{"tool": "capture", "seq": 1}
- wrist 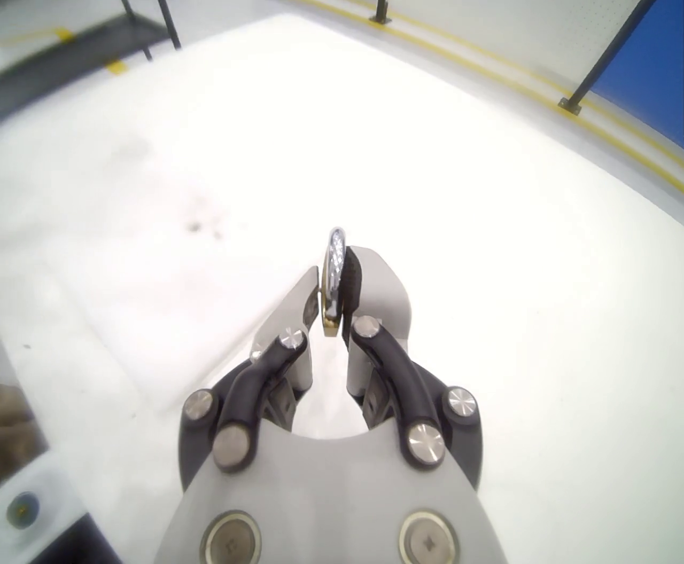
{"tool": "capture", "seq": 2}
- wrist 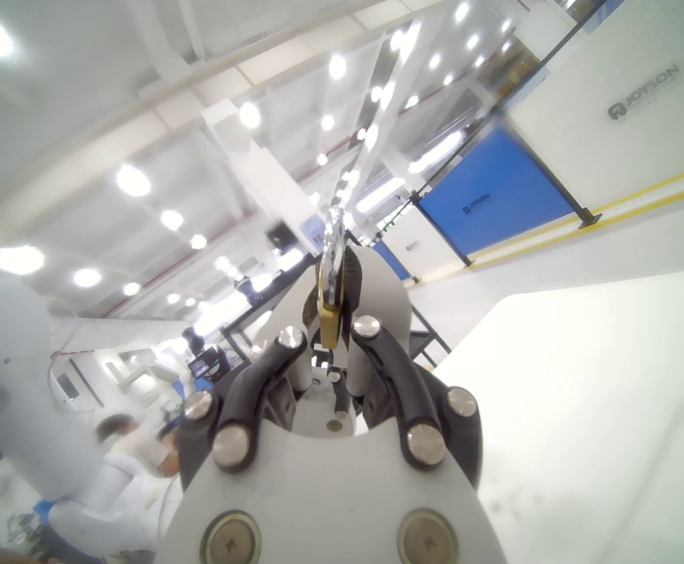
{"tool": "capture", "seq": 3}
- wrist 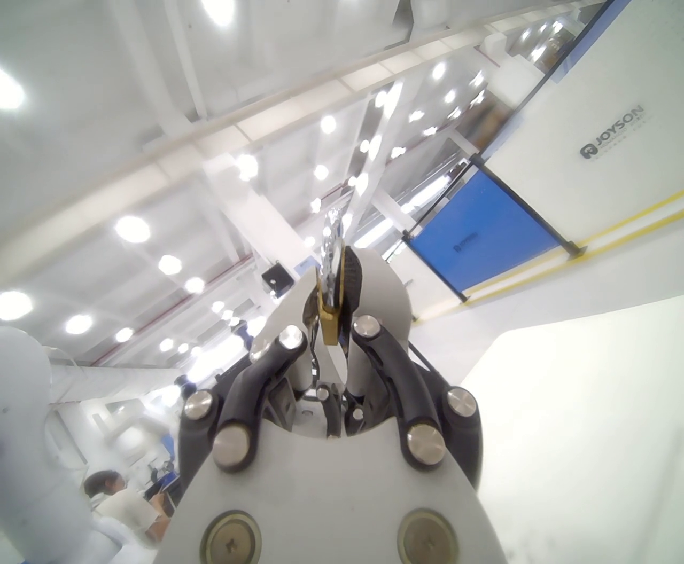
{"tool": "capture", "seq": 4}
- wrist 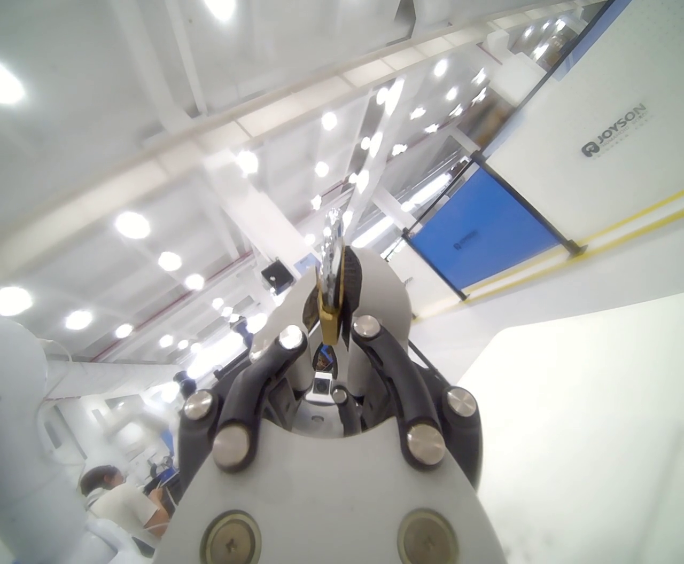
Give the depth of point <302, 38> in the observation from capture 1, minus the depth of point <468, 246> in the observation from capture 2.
-106.3 inches
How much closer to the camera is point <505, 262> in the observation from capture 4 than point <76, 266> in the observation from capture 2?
62.4 inches
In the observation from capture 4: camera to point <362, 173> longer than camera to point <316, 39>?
Yes
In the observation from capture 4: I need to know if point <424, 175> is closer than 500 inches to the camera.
Yes
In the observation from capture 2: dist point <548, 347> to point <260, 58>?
179.3 inches
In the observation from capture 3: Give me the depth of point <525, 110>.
66.5 inches
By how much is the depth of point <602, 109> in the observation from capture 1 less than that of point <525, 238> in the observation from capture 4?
36.4 inches
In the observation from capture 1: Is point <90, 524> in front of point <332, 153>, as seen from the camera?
Yes
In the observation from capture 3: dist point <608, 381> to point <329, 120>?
212.5 inches
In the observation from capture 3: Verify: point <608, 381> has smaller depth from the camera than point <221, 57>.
Yes
